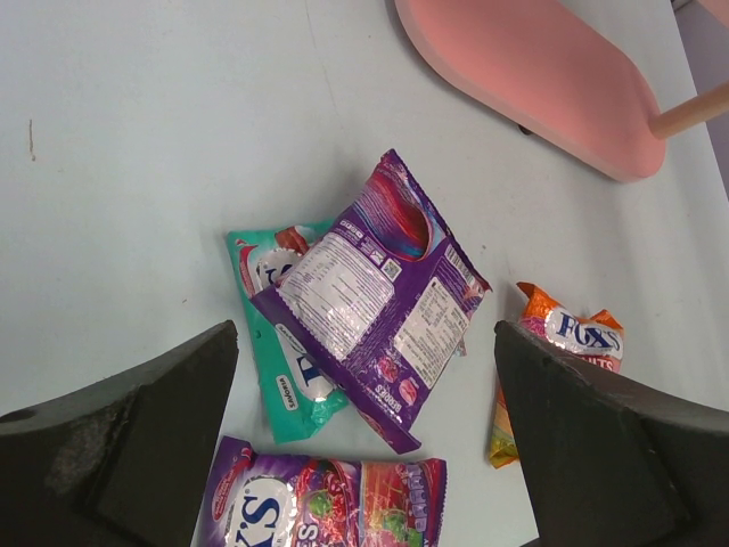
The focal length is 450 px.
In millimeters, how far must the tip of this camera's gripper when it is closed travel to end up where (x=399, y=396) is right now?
138

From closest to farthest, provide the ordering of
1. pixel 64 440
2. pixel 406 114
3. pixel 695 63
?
pixel 64 440, pixel 406 114, pixel 695 63

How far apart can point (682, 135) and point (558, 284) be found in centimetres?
40.4

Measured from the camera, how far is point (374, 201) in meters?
0.289

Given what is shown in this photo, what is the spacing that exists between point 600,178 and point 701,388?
0.911ft

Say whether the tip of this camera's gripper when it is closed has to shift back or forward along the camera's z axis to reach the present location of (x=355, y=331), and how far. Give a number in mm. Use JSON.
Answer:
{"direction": "forward", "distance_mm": 110}

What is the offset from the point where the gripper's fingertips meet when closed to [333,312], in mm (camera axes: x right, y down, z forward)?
(-18, 3, 105)

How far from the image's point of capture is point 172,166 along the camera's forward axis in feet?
0.918

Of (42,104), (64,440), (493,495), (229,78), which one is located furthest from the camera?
(493,495)

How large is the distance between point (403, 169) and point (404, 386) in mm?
149

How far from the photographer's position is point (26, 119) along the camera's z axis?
247 millimetres

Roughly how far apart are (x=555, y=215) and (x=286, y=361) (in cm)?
32.8

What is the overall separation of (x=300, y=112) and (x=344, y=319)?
0.172 meters

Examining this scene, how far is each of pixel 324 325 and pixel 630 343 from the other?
0.384 m

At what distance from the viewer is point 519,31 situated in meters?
0.451

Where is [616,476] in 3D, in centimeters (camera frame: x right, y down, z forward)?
(4.3, 3.5, 7.6)

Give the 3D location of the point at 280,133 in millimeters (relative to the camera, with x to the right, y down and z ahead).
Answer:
(-64, -104, 322)

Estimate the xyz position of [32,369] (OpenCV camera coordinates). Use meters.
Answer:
(-0.171, 0.047, 0.224)

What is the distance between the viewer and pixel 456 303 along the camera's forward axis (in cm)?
31.1

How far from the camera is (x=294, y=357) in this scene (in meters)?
0.266

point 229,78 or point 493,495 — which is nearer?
point 229,78

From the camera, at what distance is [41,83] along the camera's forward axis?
10.00 inches

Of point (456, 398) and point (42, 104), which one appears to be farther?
point (456, 398)

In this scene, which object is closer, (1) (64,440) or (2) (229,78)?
(1) (64,440)

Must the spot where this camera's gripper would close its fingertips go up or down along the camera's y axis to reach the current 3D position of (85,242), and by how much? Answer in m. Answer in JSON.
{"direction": "up", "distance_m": 0.037}

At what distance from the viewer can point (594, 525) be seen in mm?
85

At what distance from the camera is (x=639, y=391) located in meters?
0.087
